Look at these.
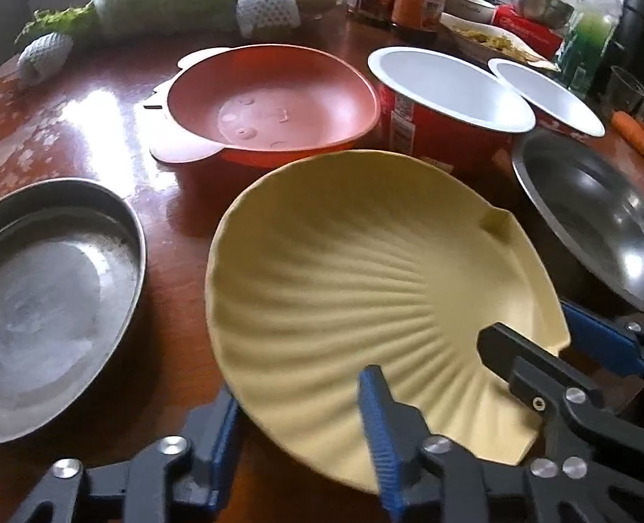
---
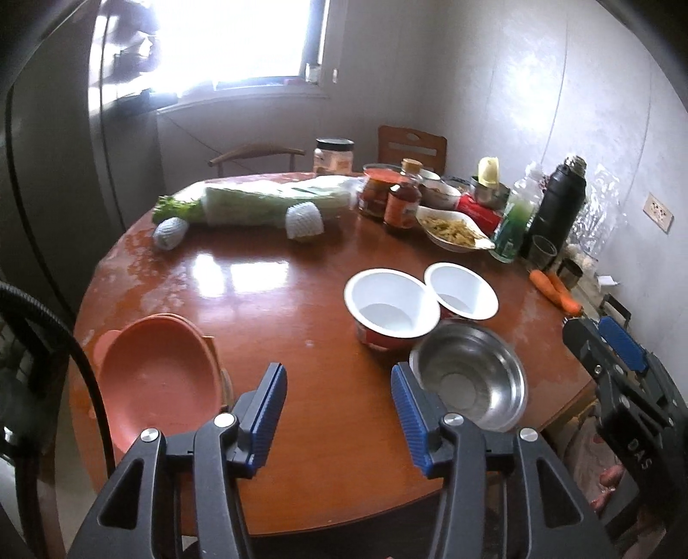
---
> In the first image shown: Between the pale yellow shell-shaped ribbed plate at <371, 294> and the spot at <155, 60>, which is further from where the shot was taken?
spot at <155, 60>
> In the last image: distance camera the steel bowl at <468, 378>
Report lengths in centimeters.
28.4
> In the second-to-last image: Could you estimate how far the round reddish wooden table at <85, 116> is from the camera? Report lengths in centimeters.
22.9
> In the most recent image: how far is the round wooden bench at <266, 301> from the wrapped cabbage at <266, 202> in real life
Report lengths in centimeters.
19.4
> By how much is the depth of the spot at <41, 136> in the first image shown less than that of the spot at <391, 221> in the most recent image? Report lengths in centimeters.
28.0
